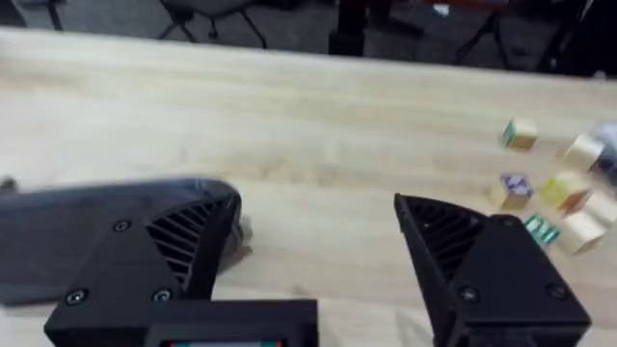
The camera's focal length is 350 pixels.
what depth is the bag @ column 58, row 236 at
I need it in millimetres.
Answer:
The camera sees the bag @ column 58, row 236 at a depth of 290 millimetres.
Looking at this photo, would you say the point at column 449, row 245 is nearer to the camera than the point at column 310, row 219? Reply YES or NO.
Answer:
YES
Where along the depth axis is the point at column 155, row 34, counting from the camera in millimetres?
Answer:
The distance between the lens and the point at column 155, row 34 is 2497 millimetres.
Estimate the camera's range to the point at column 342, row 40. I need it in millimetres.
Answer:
The camera sees the point at column 342, row 40 at a depth of 1525 millimetres.
